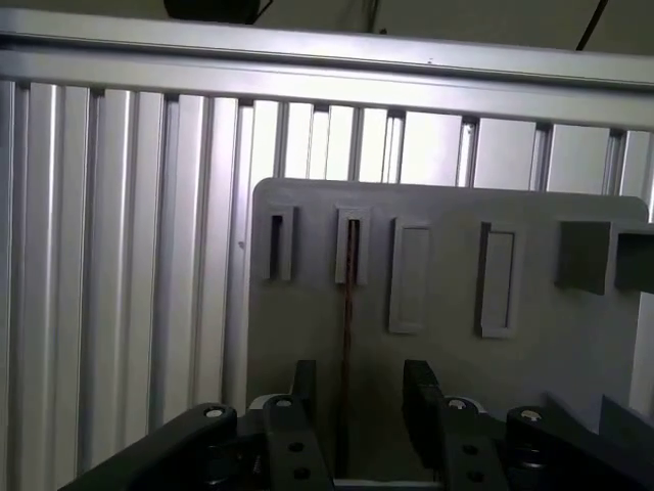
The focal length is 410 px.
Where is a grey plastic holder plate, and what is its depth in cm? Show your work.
Location: (457, 292)
Opposite edges: (250, 325), (633, 344)
Span in the image = sqrt((633 - 250)**2 + (344 - 325)**2) = 383 px
Actual span ~ 20.5 cm
Distance from the camera = focal length * actual span / span in the image = 410 * 20.5 / 383 = 21.9 cm
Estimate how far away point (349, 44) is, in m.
0.209
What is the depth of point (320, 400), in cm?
21.3
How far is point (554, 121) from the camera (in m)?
0.212
